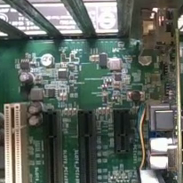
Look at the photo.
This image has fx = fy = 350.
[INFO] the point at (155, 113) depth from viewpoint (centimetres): 13.9
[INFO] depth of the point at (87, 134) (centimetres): 21.0
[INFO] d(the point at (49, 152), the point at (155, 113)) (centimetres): 9.4
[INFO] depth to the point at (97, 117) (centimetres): 21.2
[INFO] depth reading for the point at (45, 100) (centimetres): 21.5
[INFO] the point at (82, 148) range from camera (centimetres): 21.2
